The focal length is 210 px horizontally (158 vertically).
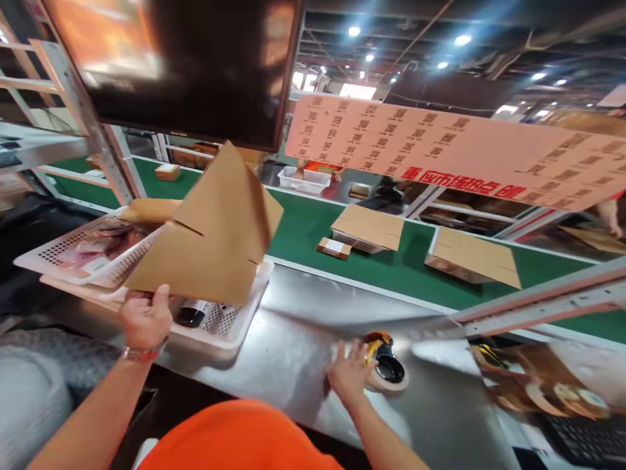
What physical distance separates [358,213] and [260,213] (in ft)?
3.04

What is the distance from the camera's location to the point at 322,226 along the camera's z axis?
135.2cm

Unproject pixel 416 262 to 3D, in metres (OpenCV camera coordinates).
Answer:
(0.560, 0.201, 1.344)

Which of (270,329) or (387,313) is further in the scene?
(387,313)

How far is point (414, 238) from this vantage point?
1.52 metres

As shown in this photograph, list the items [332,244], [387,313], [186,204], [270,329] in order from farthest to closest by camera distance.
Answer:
[332,244] → [387,313] → [270,329] → [186,204]

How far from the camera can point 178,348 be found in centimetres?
55.5

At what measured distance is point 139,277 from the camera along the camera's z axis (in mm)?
260

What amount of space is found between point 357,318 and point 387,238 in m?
0.56

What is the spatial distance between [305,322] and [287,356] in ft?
0.57

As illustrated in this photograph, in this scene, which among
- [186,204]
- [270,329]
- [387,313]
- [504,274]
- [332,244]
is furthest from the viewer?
[504,274]

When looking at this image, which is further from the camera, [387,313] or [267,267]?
[387,313]

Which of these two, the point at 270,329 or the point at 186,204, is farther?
the point at 270,329

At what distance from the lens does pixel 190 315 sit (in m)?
0.59

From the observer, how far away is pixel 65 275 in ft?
1.43

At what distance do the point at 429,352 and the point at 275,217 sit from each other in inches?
33.67

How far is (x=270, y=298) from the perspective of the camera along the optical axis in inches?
32.06

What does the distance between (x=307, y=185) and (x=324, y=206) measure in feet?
1.32

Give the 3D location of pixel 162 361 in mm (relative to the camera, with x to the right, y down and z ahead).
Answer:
(-443, 502, 530)

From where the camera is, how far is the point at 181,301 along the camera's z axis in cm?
58.8

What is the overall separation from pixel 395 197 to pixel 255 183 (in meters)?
1.70

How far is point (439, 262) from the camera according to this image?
4.155 feet

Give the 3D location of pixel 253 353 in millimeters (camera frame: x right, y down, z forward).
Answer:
(-186, 491, 624)
